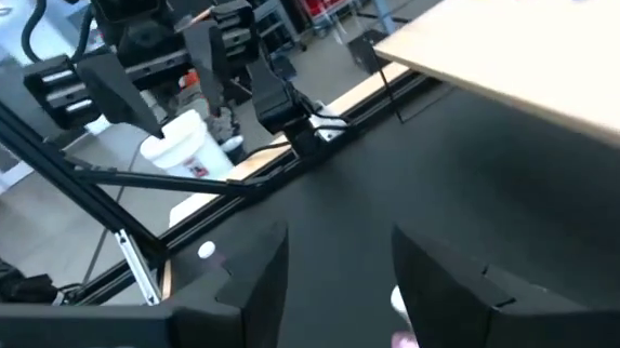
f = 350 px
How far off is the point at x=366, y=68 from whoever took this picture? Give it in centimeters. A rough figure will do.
283 centimeters.
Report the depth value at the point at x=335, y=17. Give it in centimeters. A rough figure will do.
353 centimeters.
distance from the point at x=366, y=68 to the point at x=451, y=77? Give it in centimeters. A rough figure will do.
258 centimeters.
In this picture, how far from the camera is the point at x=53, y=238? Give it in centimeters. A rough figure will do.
358 centimeters.
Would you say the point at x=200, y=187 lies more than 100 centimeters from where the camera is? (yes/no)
No.
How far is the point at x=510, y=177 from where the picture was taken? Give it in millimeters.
424 millimeters.
